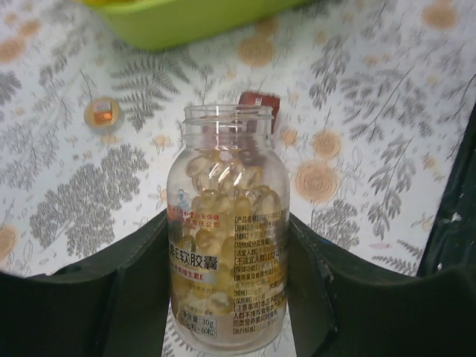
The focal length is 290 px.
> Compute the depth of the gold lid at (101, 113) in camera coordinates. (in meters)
0.306m
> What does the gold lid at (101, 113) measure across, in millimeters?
37mm
